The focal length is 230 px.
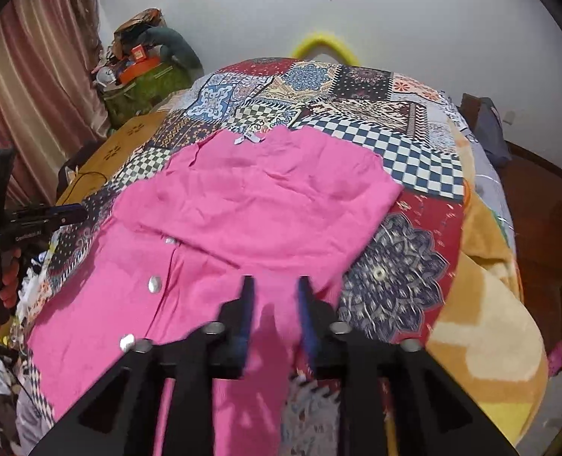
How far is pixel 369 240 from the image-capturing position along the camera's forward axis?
184mm

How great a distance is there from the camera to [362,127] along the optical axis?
28.6 centimetres

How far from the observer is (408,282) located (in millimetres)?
169

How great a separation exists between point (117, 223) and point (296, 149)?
273 mm

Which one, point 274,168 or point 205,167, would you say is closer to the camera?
point 274,168

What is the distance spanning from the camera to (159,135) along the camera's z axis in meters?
0.528

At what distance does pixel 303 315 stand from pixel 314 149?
0.224 m

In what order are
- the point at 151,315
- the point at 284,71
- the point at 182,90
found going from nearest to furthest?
1. the point at 151,315
2. the point at 284,71
3. the point at 182,90

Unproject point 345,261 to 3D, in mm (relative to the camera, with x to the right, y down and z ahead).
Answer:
(52, 27, 181)

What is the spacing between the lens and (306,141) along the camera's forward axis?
279 mm

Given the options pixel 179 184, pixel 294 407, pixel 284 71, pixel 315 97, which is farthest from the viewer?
pixel 284 71

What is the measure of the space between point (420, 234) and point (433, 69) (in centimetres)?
137.3

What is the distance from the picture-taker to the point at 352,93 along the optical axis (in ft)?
1.536

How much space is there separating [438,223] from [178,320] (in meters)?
0.246

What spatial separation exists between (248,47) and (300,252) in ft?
5.034

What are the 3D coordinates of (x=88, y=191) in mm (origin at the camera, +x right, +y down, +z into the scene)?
(-580, -110, 520)

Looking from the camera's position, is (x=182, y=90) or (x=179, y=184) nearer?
(x=179, y=184)

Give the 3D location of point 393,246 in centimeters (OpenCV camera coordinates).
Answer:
(9.6, 1.5, 18.2)

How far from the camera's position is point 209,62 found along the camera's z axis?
128.9 cm

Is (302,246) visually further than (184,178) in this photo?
No

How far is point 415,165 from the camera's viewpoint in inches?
9.17

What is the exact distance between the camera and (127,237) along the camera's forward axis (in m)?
0.246

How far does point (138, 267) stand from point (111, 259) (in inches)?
2.27
